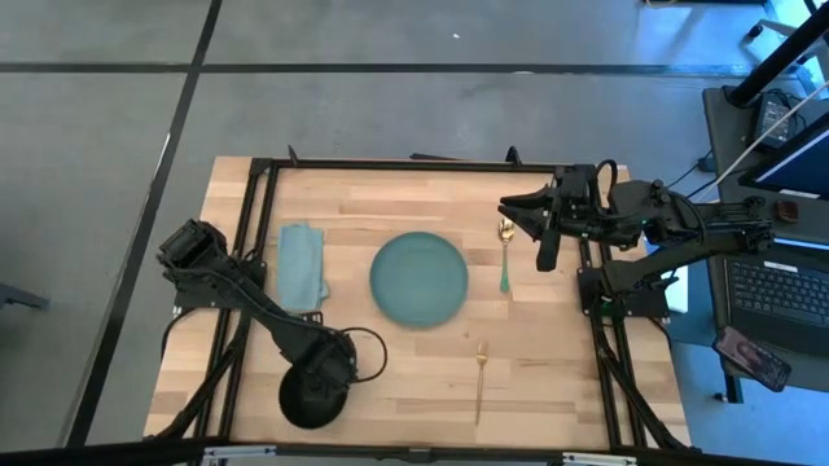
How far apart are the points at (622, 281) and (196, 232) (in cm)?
84.4
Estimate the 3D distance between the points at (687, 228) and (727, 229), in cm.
12.4
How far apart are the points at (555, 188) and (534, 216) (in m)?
0.072
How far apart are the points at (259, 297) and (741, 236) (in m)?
0.844
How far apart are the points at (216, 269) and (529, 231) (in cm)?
49.7
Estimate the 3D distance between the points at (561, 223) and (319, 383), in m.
0.567
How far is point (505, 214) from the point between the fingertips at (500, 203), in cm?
2.0
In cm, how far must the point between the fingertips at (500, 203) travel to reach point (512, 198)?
2.0
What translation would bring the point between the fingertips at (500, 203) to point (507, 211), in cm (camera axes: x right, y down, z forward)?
0.7, 1.4, -1.4
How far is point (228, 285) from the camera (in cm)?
65.0
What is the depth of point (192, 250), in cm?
67.0
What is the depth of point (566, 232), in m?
0.642
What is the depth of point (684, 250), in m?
0.815
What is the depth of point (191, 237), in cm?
66.8
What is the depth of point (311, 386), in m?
0.835
